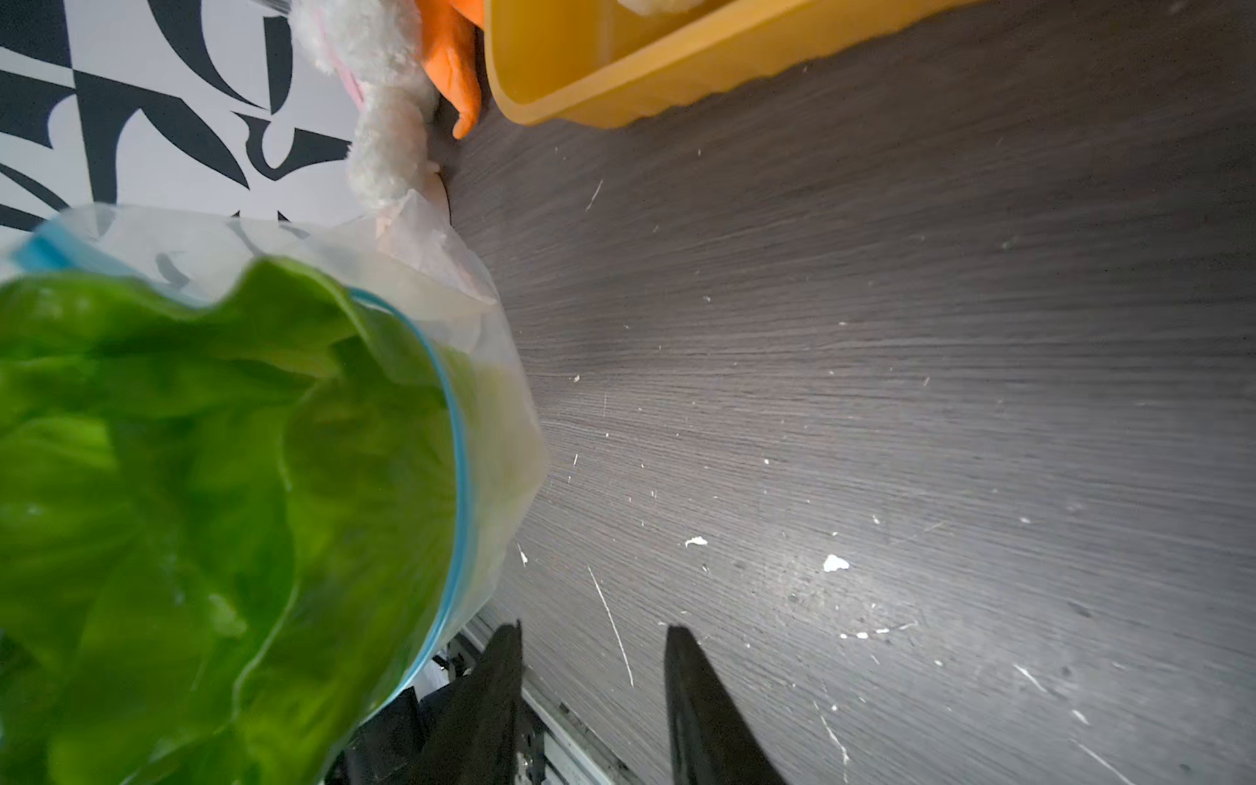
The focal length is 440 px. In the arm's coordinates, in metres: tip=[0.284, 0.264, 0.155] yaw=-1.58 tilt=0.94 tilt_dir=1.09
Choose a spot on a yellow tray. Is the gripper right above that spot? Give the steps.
Yellow tray: pixel (556, 58)
Where the gripper would land: (866, 508)
Offset right in the image ≈ -0.153 m
Offset up in the image ≈ 0.214 m
Image right, in the arm's axes = (cos(yaw), sin(yaw)) = (cos(-1.58), sin(-1.58)) = (-0.009, -1.000)
Image up, in the arm's axes = (-sin(yaw), cos(yaw)) = (1.000, -0.009)
Move = offset right × image right + offset up × image up = -0.153 × (-0.009, -1.000) + 0.214 × (1.000, -0.009) = (0.215, 0.151) m
New position = tip + move = (0.284, 0.264) + (0.215, 0.151) = (0.499, 0.415) m
Distance to move = √(0.215² + 0.151²) = 0.263 m
Lined up (within 0.02 m)? 0.263 ≥ 0.02, so no
